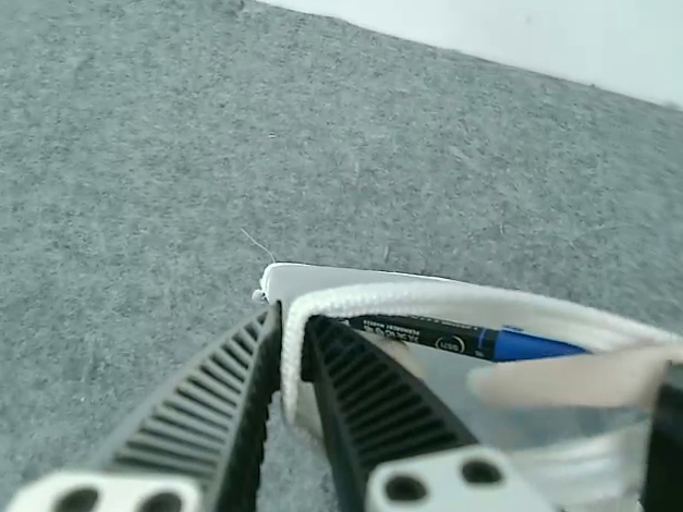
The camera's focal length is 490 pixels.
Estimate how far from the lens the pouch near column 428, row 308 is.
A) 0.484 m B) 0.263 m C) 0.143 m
C
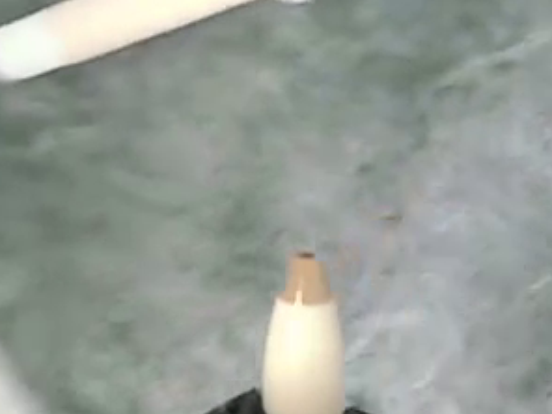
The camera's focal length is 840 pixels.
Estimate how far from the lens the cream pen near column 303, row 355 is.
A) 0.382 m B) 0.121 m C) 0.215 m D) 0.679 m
B
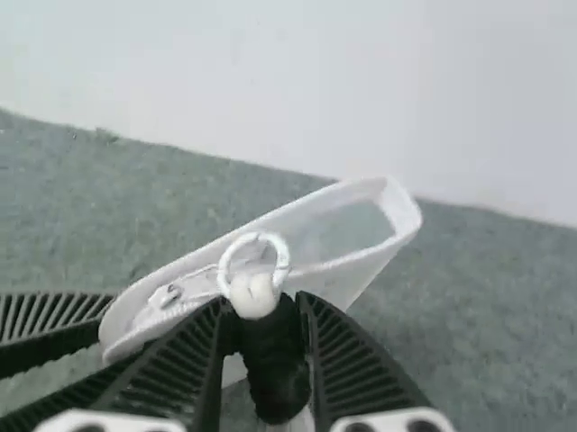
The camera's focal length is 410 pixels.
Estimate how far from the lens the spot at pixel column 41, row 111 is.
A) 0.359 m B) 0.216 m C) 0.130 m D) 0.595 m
D
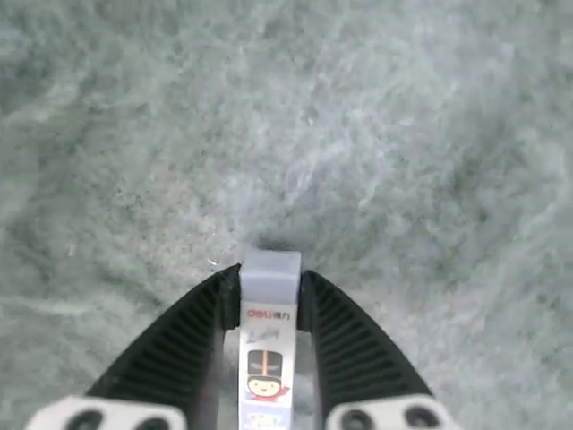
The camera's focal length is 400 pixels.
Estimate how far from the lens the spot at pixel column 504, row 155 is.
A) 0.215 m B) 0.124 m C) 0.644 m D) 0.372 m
B
